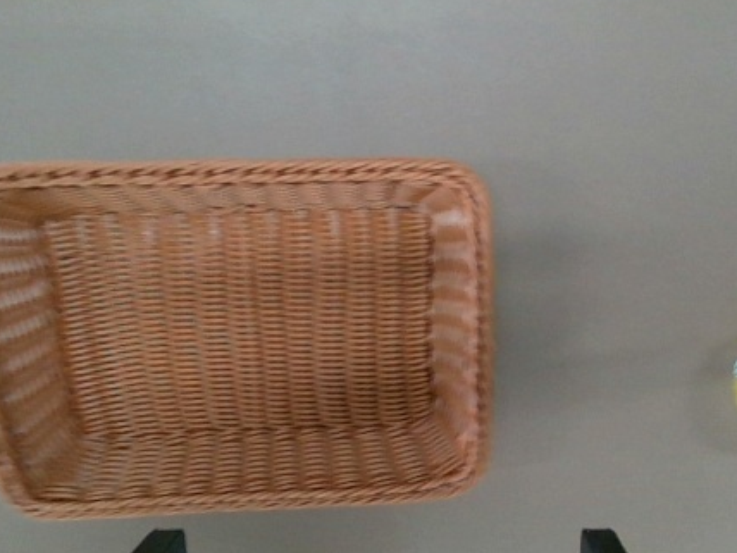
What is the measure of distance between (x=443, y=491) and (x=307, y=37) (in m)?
0.334

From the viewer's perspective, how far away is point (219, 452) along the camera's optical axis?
512 millimetres

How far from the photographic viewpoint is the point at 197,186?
1.442ft

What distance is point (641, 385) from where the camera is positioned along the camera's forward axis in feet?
1.723

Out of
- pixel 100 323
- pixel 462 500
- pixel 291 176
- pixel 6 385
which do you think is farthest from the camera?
pixel 462 500

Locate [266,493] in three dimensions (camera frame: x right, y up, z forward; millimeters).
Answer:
(-72, -154, 477)

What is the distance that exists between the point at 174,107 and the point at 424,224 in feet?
0.631

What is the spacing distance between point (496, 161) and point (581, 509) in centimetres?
30.1

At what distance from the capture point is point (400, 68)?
47.2 centimetres

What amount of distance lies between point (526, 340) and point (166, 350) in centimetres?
27.4

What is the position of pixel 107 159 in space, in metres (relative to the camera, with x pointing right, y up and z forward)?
(-0.181, 0.081, 0.483)

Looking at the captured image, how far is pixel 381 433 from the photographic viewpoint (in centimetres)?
52.4

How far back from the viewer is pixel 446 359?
0.496 meters

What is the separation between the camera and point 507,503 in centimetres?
54.5

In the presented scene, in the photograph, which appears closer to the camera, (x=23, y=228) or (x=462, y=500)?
(x=23, y=228)

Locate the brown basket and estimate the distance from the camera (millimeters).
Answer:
(216, 336), 511 millimeters

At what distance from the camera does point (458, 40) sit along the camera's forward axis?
1.535 feet

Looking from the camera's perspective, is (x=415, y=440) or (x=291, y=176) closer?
(x=291, y=176)
